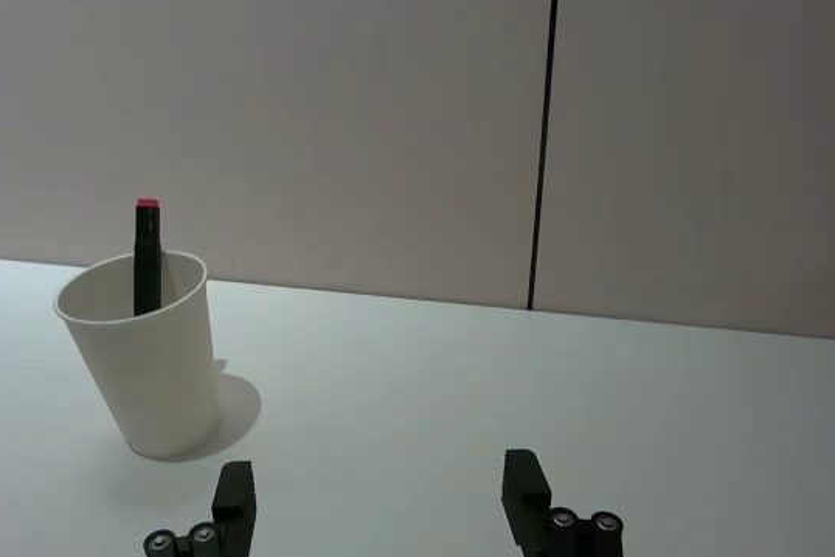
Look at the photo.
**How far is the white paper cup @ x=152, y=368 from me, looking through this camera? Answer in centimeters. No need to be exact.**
roughly 35 cm

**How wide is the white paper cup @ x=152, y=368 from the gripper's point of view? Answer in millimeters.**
roughly 76 mm

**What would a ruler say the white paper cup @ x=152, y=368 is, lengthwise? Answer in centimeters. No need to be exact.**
roughly 13 cm

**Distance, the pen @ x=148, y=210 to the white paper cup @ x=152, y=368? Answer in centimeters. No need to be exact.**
roughly 11 cm

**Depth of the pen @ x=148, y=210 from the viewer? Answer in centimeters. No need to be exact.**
roughly 39 cm

